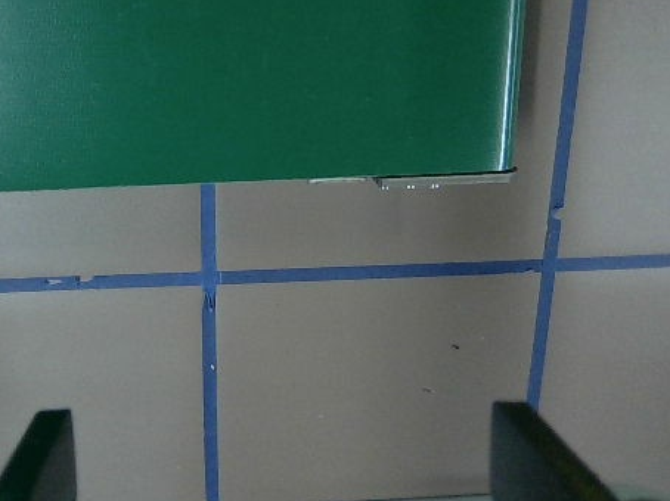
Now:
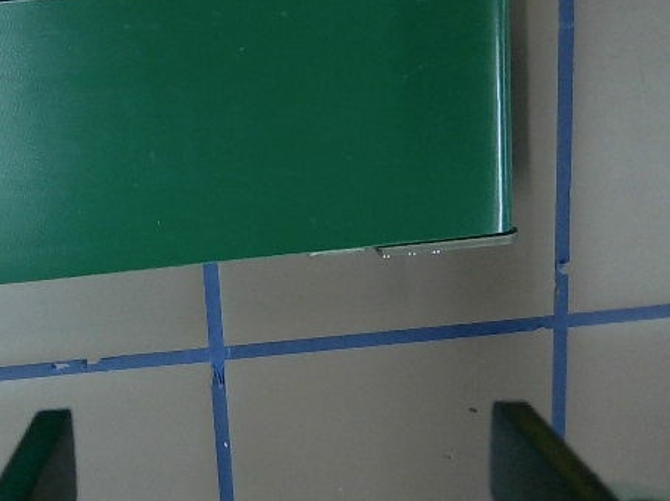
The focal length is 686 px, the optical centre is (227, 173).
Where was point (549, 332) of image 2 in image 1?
[537, 275]
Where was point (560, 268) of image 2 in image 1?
[553, 213]
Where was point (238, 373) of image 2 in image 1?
[228, 298]
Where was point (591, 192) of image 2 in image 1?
[592, 138]
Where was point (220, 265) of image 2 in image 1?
[218, 188]
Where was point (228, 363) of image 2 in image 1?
[219, 288]
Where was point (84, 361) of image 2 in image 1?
[77, 278]
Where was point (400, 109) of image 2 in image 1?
[411, 38]
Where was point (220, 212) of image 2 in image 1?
[221, 133]
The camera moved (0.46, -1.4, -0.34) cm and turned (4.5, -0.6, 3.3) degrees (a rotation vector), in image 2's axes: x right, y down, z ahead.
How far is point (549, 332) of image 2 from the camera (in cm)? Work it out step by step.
Match in image 1: (537, 275)
Lens distortion: small
Corrected for the turn = (537, 275) rotated by (-4.5, 0.6, -3.3) degrees = (557, 313)
Parallax in y = 313 - 332 = -19 px
Pixels from centre = 313 - 173 = 140 px
Depth = (focal length × move down - pixels from centre × move ahead) / parallax = (686 × (-1.4) - 140 × (-0.34)) / (-19) = (-960.4 - (-47.6)) / (-19) = -912.8 / (-19) = 48.0 cm
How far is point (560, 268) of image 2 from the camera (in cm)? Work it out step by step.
Match in image 1: (553, 213)
Lens distortion: small
Corrected for the turn = (553, 213) rotated by (-4.5, 0.6, -3.3) degrees = (567, 248)
Parallax in y = 248 - 268 = -20 px
Pixels from centre = 248 - 173 = 75 px
Depth = (focal length × move down - pixels from centre × move ahead) / parallax = (686 × (-1.4) - 75 × (-0.34)) / (-20) = (-960.4 - (-25.5)) / (-20) = -934.9 / (-20) = 46.7 cm
